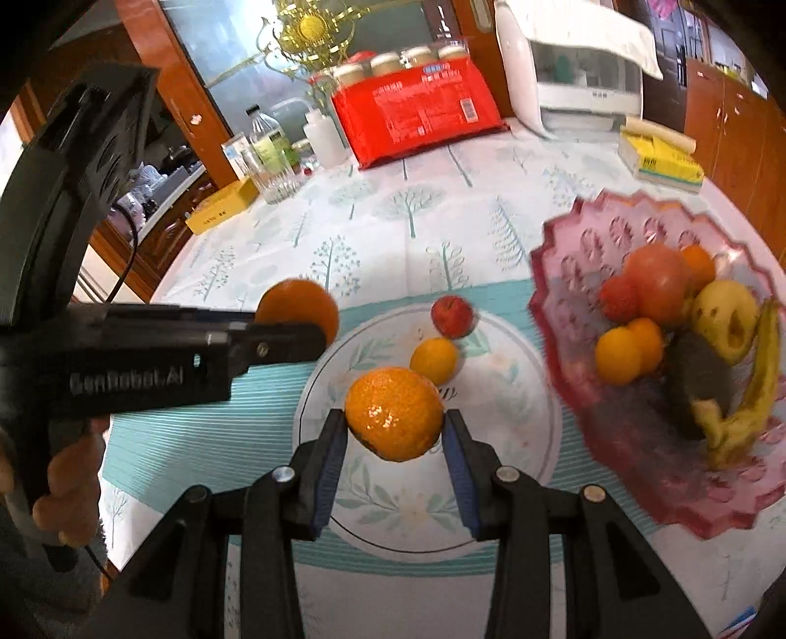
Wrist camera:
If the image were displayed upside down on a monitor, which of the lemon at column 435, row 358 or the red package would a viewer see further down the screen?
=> The red package.
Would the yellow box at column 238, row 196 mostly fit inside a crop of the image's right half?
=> No.
